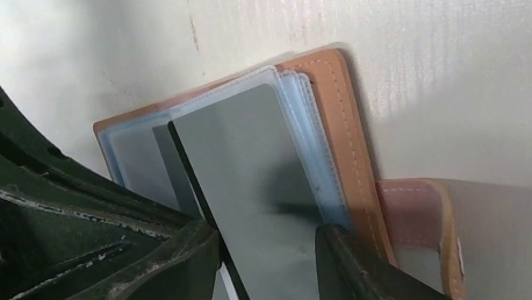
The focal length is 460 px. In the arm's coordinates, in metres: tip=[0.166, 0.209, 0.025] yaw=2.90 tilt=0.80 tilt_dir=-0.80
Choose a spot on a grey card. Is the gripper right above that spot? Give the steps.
Grey card: pixel (237, 141)
Where the gripper would land: (289, 216)
Offset right in the picture: about -0.023 m
Offset up in the picture: about 0.021 m
Picture right, in the arm's axes = (cos(yaw), sin(yaw)) = (cos(2.90), sin(2.90)) = (-0.971, 0.239)
Picture up, in the arm's axes = (-sin(yaw), cos(yaw)) = (-0.239, -0.971)
Move = offset right * picture right + offset up * picture up = -0.023 * (-0.971, 0.239) + 0.021 * (-0.239, -0.971) = (0.017, -0.026) m
New position = tip + move = (0.166, 0.209) + (0.017, -0.026) = (0.183, 0.183) m
Length of the move = sqrt(0.017^2 + (-0.026)^2) = 0.031 m
Lined up (within 0.02 m)? 0.031 >= 0.02, so no
